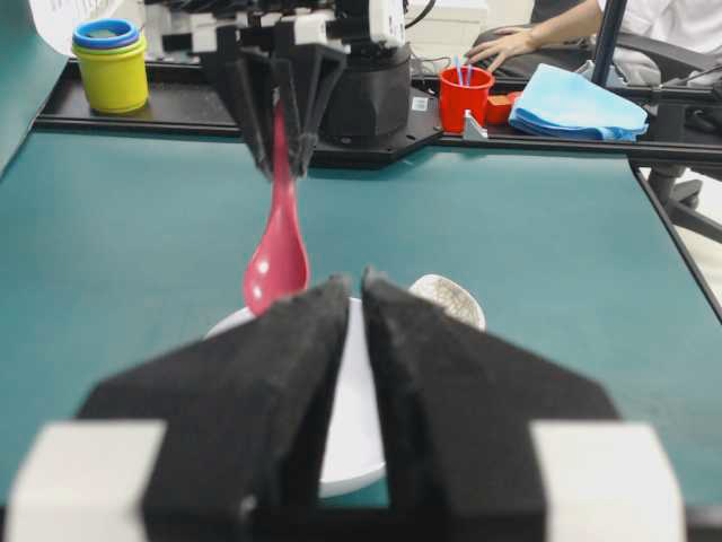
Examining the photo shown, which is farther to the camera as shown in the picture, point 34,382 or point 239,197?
point 239,197

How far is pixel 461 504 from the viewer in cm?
5.2

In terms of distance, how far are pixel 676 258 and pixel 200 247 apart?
1.356 ft

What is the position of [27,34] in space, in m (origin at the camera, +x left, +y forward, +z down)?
(0.352, 0.781, -0.254)

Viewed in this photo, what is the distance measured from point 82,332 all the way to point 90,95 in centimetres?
36.5

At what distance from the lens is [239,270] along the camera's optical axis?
1.914ft

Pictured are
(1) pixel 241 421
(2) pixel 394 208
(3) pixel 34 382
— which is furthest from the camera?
(2) pixel 394 208

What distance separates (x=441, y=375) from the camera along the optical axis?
2.69 inches

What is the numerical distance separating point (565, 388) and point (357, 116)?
676 mm

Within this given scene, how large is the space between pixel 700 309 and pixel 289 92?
40.9 cm

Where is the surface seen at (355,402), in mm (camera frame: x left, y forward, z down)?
(-4, 465, 88)

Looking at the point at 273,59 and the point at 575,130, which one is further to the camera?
the point at 575,130

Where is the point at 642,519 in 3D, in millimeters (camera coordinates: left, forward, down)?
(-22, 53, 19)

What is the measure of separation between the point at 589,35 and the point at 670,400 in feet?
4.285

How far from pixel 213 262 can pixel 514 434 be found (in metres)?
0.547

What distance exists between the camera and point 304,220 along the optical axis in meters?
0.646

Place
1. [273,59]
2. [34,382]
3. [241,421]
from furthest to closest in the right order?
1. [34,382]
2. [273,59]
3. [241,421]

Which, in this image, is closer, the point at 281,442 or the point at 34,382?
the point at 281,442

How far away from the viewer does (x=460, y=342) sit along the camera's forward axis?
7.7cm

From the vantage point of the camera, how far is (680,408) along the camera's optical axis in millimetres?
487

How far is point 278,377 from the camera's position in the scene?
6.8cm

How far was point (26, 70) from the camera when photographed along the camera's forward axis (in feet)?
2.514

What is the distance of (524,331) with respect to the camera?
1.772 ft
